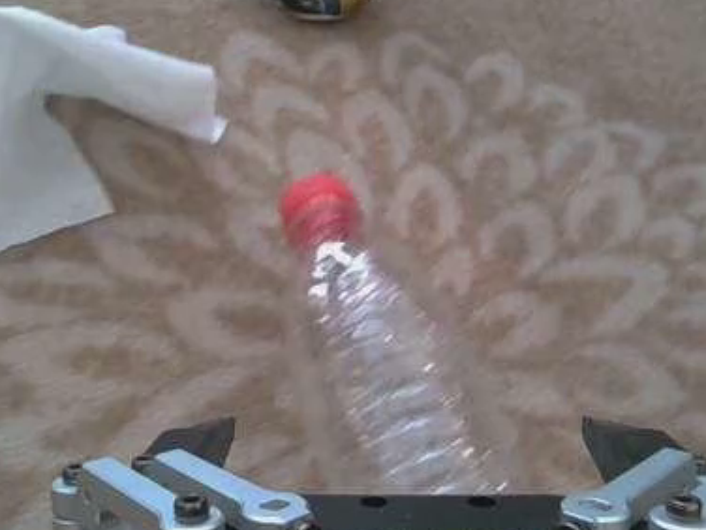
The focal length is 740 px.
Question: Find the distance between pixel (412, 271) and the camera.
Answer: around 332 millimetres

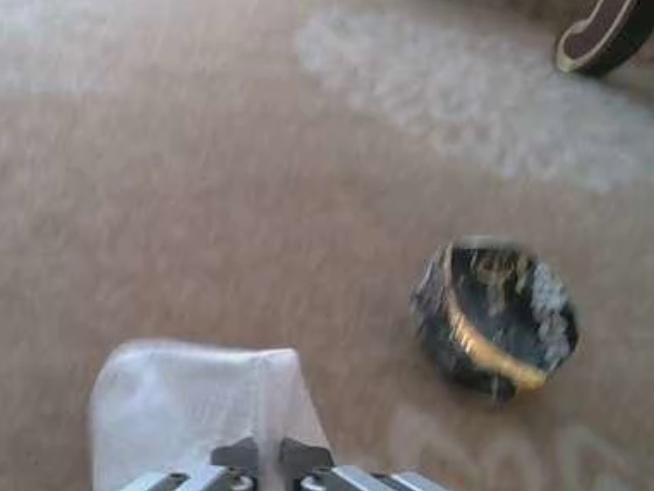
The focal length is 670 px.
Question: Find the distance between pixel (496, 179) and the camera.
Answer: around 627 millimetres

